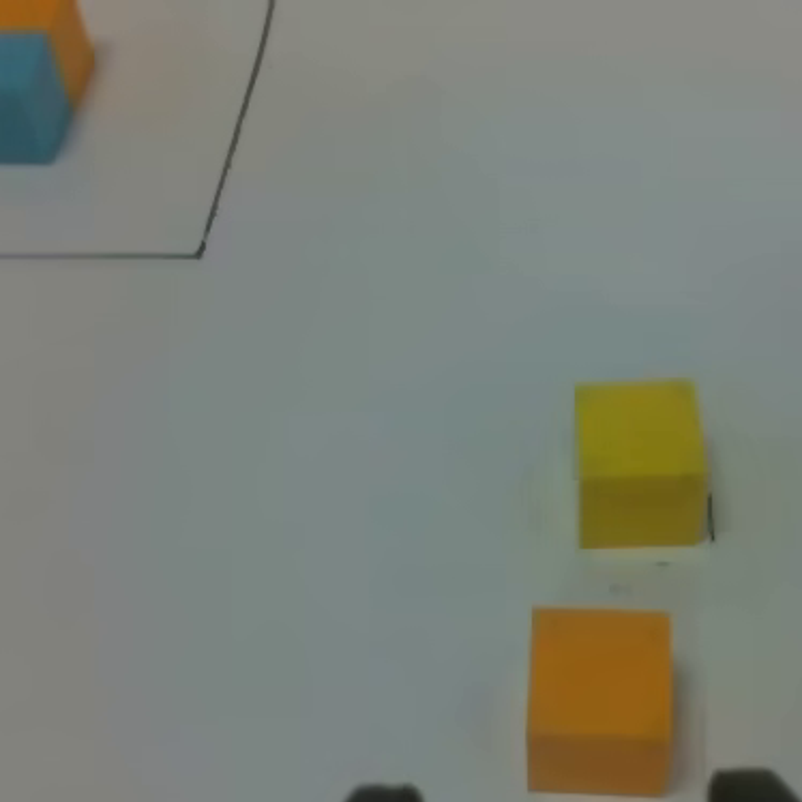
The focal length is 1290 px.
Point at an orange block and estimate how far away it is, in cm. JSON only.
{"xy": [599, 734], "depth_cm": 35.5}
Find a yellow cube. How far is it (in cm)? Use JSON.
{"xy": [642, 451], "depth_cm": 41.1}
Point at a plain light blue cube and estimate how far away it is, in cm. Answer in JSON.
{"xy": [3, 106], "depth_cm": 53.4}
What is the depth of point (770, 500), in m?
0.45
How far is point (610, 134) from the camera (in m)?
0.57
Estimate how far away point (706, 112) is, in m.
0.58
